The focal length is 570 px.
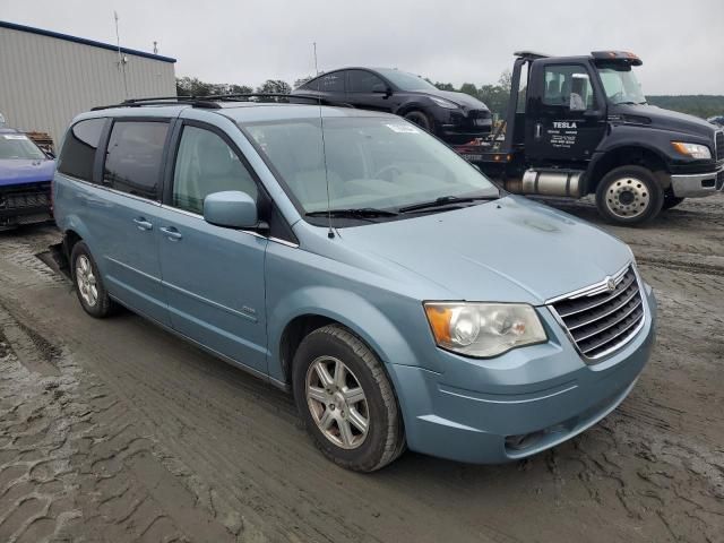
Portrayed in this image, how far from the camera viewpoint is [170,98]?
4.49 metres

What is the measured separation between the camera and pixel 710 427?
317 cm

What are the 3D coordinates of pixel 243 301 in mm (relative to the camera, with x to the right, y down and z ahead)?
(-665, 169, 3219)

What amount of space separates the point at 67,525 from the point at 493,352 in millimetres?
2026

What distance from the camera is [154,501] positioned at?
2.68 meters

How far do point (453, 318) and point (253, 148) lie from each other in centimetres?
159

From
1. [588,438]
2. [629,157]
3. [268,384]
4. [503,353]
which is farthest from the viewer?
[629,157]

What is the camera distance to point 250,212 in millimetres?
2992

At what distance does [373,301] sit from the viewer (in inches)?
101

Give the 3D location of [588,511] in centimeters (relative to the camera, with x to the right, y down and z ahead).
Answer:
(101, 107, 254)

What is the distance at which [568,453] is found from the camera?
296 cm

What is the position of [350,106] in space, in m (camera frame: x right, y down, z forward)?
(-0.09, -1.24, 4.30)

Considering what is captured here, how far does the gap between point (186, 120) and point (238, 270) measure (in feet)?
4.04

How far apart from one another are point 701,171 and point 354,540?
8.08 meters

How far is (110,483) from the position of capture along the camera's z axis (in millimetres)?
2816

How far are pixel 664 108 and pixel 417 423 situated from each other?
8.87 m

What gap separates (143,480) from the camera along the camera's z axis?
284 cm

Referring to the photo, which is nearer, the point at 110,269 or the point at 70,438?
the point at 70,438

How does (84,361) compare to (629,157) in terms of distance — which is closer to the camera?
(84,361)

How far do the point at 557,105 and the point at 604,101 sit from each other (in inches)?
28.9

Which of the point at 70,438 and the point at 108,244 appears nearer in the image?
the point at 70,438

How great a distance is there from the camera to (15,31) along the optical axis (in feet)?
69.4

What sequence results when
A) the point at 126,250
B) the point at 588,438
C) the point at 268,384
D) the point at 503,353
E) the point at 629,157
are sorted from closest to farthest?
the point at 503,353
the point at 588,438
the point at 268,384
the point at 126,250
the point at 629,157
